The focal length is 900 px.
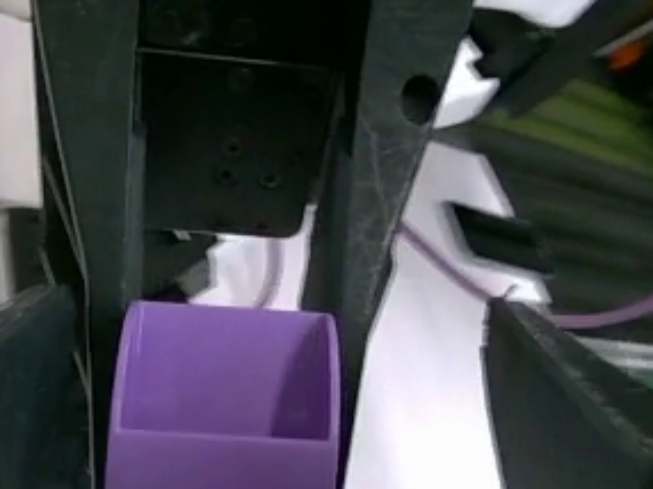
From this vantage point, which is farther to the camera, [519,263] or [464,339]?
[519,263]

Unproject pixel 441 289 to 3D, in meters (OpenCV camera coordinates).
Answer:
(0.110, 0.042, 0.867)

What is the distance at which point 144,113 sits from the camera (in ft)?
0.624

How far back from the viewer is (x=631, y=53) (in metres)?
4.188

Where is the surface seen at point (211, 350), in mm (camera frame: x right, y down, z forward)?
(-18, 16, 139)

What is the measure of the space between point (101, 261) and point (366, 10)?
64mm

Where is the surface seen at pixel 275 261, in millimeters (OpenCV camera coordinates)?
(-41, 13, 716)

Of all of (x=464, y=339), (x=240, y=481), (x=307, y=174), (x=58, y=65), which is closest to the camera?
(x=240, y=481)

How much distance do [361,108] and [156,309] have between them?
0.169 feet

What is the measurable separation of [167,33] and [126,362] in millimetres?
72

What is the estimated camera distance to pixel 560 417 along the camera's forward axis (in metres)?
0.105

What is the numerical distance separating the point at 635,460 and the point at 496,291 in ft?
2.771

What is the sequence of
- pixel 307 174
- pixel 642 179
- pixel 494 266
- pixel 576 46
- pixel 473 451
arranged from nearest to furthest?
pixel 307 174, pixel 576 46, pixel 473 451, pixel 494 266, pixel 642 179

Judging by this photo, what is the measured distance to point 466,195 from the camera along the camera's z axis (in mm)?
992

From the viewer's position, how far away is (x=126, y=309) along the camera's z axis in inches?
5.55

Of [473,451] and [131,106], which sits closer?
[131,106]

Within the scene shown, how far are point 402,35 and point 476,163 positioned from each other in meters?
0.909

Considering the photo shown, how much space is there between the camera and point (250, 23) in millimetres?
177

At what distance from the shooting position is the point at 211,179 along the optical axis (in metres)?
0.205

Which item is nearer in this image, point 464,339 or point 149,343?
point 149,343

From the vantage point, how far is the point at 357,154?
16.2 cm

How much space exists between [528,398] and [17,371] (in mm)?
71

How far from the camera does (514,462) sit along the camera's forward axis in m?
0.128
